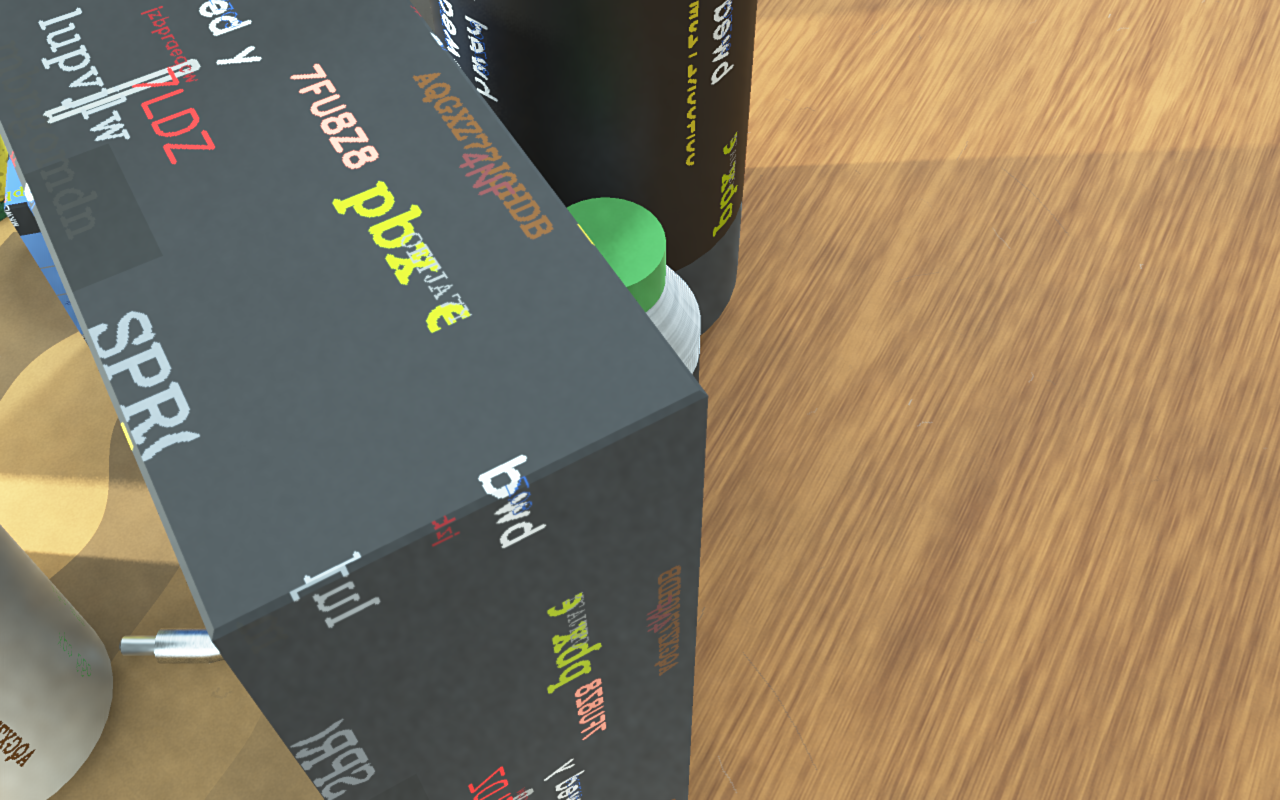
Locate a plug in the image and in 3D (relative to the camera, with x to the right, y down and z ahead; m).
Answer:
(173,646), at (-0.127, 0.067, 0.342)

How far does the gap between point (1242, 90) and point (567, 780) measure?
1.285 ft

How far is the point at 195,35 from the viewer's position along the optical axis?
19.3cm

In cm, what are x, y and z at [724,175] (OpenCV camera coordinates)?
(2.4, -6.4, 36.1)

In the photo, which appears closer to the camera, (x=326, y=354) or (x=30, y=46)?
(x=326, y=354)

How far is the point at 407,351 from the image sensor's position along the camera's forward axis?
157 millimetres

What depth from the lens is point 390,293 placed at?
0.163 meters

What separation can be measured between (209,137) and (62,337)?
270 millimetres

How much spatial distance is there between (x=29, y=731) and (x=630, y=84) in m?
0.214

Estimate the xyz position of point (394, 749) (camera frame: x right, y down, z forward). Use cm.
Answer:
(-3.5, 5.0, 18.1)

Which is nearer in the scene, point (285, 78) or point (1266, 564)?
point (285, 78)

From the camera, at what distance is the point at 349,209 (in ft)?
0.562

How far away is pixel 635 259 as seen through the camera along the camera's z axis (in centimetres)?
30.0

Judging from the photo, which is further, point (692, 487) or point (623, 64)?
point (623, 64)

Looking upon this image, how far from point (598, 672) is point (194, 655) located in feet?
0.605

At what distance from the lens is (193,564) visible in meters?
0.140

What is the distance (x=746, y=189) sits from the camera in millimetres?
450

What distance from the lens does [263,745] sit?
33.5 cm
